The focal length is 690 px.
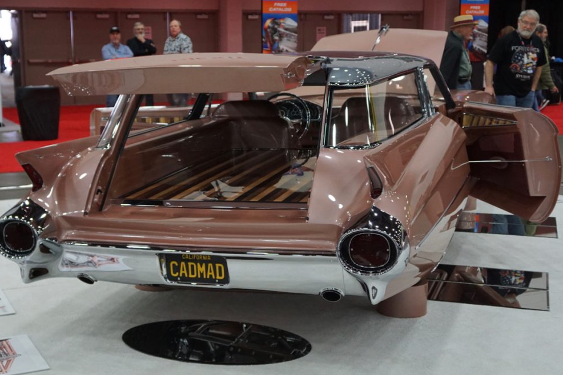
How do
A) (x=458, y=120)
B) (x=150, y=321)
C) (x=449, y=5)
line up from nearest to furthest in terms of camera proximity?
(x=150, y=321) < (x=458, y=120) < (x=449, y=5)

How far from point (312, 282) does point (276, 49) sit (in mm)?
13740

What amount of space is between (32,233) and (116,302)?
86 centimetres

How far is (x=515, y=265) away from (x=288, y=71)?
239 centimetres

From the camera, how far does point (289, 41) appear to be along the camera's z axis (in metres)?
16.0

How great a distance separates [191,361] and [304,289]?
612 mm

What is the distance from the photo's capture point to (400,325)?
11.2ft

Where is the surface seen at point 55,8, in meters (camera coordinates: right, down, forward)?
(-5.84, -4.62, 17.85)

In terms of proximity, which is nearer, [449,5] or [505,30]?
[505,30]

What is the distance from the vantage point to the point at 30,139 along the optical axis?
10.8m

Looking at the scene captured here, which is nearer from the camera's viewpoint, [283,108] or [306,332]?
[306,332]

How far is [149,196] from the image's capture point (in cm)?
358

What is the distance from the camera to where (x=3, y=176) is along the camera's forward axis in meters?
7.68

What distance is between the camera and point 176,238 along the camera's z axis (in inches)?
117

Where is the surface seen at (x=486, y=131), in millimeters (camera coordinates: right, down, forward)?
(1255, -343, 4261)

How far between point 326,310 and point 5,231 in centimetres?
164

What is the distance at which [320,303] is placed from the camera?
148 inches

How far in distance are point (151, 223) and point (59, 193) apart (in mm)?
518

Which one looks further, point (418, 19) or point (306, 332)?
point (418, 19)

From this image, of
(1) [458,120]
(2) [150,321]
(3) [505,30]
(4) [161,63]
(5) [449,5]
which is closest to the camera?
(4) [161,63]

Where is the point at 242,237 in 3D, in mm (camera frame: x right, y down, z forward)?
(-162, 209, 2912)

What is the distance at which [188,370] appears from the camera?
2941 millimetres

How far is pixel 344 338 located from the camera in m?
3.30
